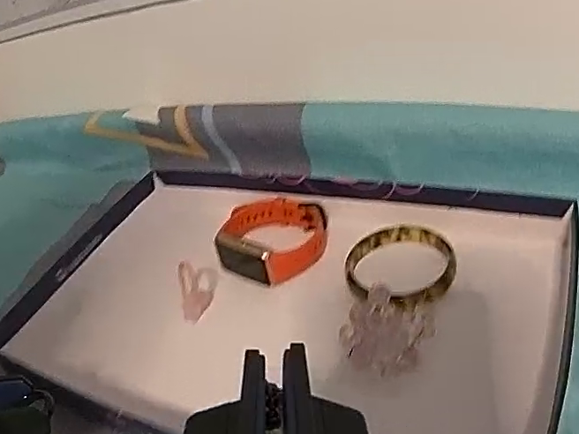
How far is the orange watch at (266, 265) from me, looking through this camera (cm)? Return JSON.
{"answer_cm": 30.1}
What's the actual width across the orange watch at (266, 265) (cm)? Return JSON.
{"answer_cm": 6.5}
